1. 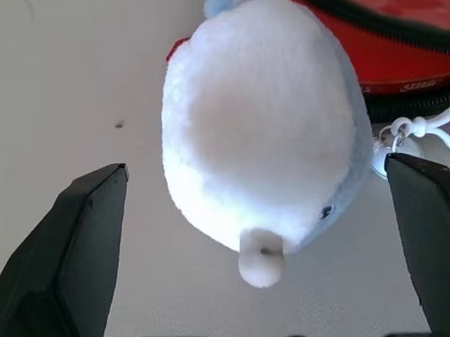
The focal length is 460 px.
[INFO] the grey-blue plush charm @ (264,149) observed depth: 14 centimeters.
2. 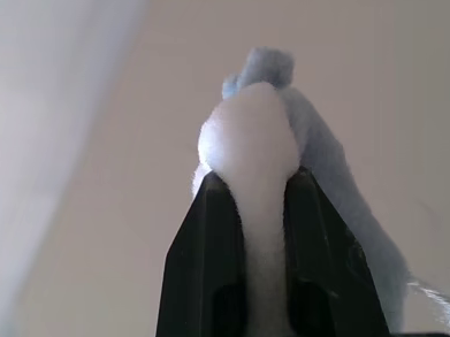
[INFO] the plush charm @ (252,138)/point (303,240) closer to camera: Point (303,240).
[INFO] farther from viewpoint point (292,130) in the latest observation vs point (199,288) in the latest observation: Point (292,130) in the latest observation.
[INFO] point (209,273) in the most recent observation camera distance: 9 centimeters.
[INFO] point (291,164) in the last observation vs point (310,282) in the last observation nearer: Point (310,282) in the last observation.
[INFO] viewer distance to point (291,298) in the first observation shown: 16 centimeters.
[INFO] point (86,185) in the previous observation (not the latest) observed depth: 10 centimeters.
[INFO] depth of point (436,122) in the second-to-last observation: 18 centimeters.
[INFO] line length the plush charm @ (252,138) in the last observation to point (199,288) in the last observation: 5 centimeters.
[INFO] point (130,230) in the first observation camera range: 18 centimeters.
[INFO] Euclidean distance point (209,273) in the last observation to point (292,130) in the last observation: 6 centimeters.
